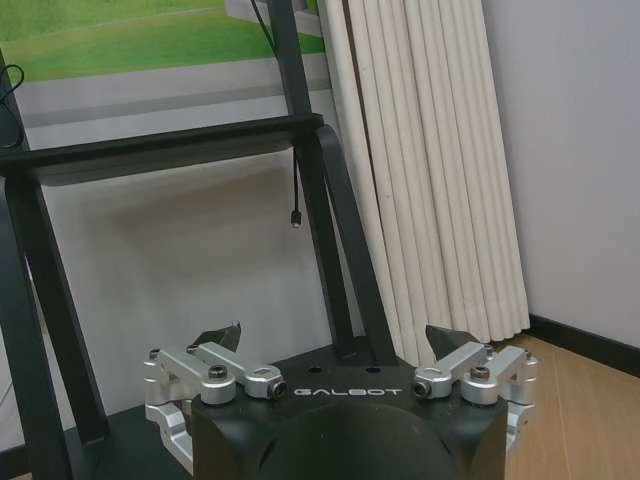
Q1. I'm trying to figure out if the point at (40, 318) or the point at (497, 66) is closer to the camera. Which?
(A) the point at (497, 66) (B) the point at (40, 318)
A1. B

Q2. How far into the scene is the point at (236, 18), counting from the camera?
(A) 85.5 cm (B) 53.8 cm
A2. A

Q3. Looking at this photo, is the point at (353, 225) farther from the camera than the point at (116, 337)?
(A) Yes (B) No
A3. B

Q4. Give me the depth of the point at (75, 160).
(A) 27.7 cm (B) 104.1 cm (C) 53.7 cm (D) 14.3 cm
A4. C

